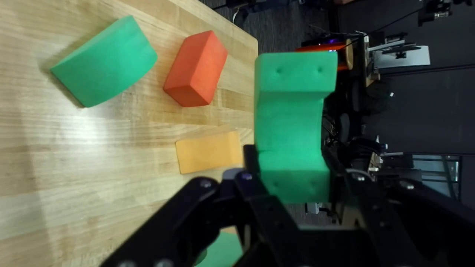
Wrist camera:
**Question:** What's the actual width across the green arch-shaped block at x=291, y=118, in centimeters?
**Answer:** 3.8 cm

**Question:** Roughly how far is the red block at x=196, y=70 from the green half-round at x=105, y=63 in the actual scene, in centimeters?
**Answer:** 9.1 cm

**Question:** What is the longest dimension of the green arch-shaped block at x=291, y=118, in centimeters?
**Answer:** 7.9 cm

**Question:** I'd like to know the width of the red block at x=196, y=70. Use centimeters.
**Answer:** 5.0 cm

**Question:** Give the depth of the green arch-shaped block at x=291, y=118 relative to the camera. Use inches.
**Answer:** 6.0 in

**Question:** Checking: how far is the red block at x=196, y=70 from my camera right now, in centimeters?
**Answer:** 26.5 cm

